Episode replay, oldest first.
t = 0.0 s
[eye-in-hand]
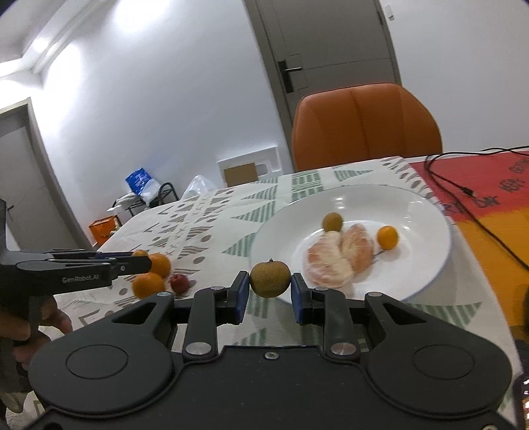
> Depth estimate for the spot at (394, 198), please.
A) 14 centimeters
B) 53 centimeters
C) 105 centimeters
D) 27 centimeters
D)
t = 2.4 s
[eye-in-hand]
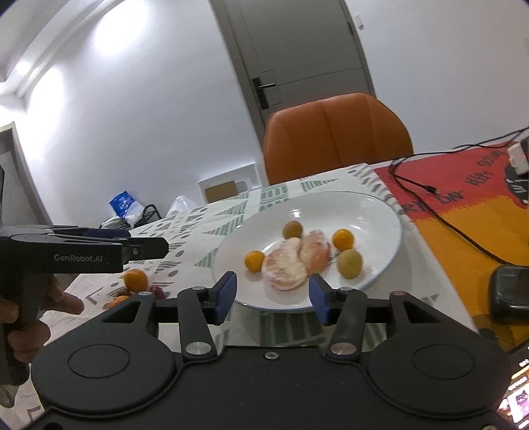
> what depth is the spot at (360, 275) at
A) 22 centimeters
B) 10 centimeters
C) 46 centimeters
A)
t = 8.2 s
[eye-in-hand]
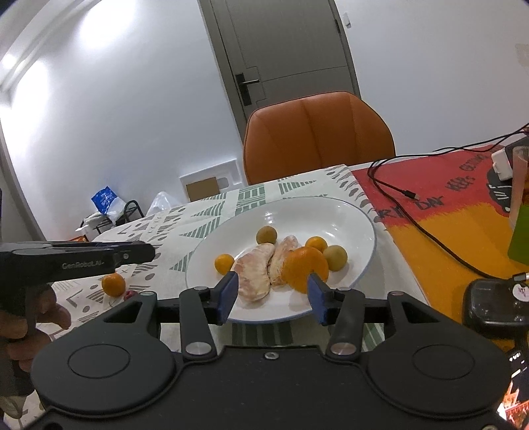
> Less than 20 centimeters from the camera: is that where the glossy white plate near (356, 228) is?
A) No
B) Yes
A)
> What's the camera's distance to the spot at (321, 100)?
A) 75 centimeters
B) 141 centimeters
A)
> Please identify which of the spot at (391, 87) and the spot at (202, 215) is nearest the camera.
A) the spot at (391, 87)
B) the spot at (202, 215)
B)
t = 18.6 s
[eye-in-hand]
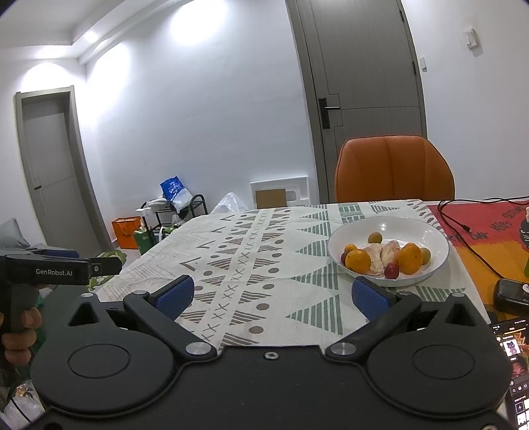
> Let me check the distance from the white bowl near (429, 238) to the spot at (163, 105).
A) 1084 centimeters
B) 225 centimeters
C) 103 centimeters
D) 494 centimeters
B)
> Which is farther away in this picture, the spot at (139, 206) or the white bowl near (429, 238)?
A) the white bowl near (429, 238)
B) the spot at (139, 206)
B)
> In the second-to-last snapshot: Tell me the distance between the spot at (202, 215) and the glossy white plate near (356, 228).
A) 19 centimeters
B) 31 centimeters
B)
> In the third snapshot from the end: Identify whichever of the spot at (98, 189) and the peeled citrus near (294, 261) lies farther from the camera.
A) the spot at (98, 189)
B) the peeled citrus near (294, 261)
A)
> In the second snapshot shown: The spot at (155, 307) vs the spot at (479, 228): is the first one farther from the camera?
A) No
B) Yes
A)
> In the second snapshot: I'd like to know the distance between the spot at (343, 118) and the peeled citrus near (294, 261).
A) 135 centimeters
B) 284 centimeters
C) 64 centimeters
C)
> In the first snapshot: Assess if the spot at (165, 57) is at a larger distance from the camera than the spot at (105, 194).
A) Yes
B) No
B)
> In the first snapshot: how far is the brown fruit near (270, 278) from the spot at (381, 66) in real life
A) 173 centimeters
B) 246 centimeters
A)
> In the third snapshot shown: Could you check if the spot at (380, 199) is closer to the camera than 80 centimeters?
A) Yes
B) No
A)
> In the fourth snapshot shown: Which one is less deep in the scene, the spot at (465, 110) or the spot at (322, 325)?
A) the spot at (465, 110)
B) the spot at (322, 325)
B)
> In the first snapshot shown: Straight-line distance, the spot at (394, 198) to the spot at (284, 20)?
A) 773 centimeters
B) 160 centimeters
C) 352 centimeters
B)
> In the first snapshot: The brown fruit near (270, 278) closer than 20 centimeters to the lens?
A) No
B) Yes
B)
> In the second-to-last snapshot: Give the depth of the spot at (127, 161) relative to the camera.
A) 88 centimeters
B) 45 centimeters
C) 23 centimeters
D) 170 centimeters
D)
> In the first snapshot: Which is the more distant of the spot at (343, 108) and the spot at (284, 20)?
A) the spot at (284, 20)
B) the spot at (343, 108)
A)
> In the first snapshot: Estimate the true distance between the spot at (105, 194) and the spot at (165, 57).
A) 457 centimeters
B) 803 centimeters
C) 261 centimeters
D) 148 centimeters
D)
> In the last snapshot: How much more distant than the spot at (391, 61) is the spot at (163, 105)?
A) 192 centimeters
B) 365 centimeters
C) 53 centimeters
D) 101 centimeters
C)
